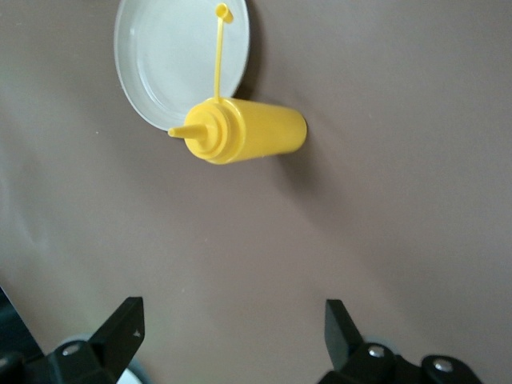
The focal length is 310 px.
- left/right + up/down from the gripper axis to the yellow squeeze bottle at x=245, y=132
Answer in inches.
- 0.1 in right, 3.8 in up
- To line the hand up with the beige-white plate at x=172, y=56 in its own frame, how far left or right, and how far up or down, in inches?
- 3.5 in left, 7.8 in up
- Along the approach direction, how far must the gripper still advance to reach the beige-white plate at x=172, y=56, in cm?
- 23.2 cm
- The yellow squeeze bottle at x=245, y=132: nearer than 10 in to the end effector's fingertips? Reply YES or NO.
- YES
